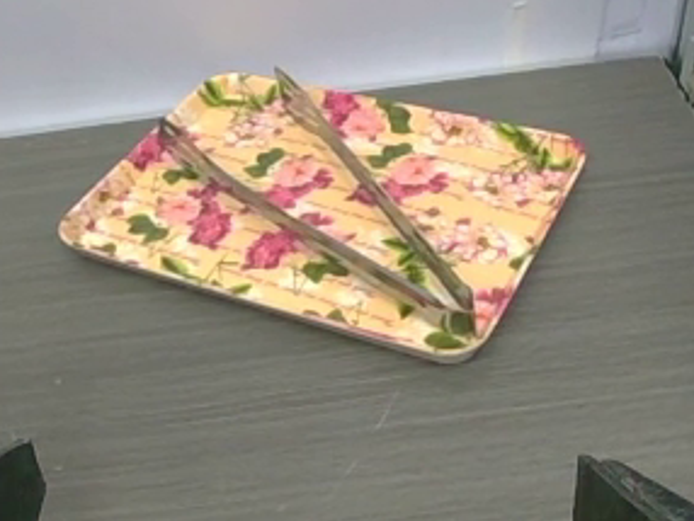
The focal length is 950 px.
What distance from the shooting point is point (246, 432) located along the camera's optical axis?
496 millimetres

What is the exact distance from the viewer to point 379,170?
65.0 centimetres

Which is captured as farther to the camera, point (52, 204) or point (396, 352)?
point (52, 204)

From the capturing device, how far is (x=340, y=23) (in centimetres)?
73.6

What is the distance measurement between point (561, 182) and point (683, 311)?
12.7 centimetres

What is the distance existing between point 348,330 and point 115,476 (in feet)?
0.496

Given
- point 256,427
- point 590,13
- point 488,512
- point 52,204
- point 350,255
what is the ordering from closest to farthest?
point 488,512 < point 256,427 < point 350,255 < point 52,204 < point 590,13

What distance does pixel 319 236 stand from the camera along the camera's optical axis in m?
0.599

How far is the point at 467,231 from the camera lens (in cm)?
59.5

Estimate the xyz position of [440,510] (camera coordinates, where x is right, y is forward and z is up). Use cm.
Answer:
(4.5, 44.9, -12.0)

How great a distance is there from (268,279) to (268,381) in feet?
0.259

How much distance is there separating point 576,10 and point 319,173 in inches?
9.82

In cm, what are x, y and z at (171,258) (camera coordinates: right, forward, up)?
(-11.2, 60.3, 0.1)

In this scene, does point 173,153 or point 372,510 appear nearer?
point 372,510

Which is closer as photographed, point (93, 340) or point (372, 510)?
point (372, 510)

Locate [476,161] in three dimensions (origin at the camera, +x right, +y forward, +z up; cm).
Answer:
(8.6, 64.8, 6.5)

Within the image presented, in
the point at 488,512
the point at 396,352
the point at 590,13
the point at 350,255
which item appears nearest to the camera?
the point at 488,512

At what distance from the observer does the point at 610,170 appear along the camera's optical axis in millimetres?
637

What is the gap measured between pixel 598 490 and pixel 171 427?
39.2cm

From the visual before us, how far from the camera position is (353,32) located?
2.436 feet

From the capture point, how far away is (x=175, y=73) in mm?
751

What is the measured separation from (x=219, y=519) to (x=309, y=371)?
4.09 inches

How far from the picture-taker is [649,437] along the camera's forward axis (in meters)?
0.472
